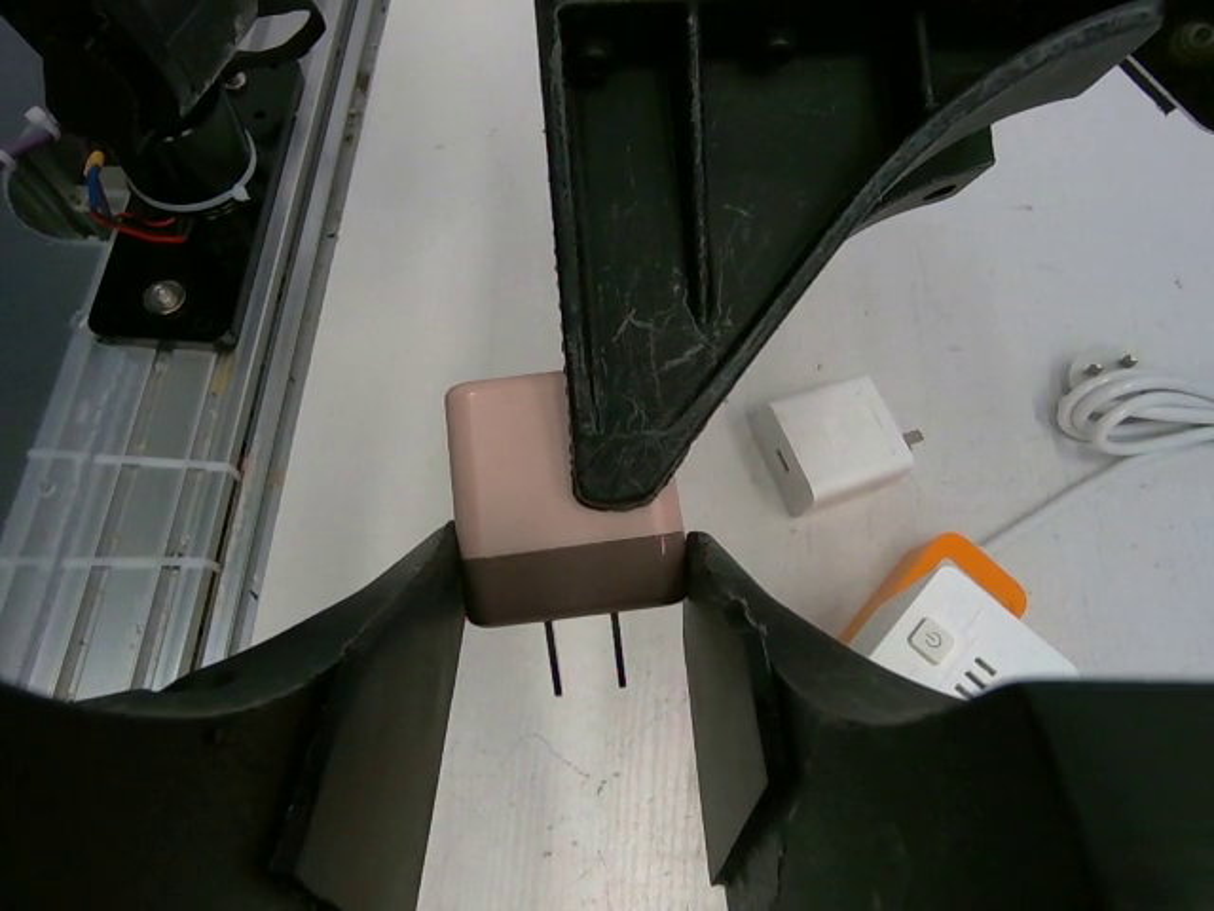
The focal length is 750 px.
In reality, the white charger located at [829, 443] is 6 centimetres wide.
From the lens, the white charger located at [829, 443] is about 35 centimetres away.
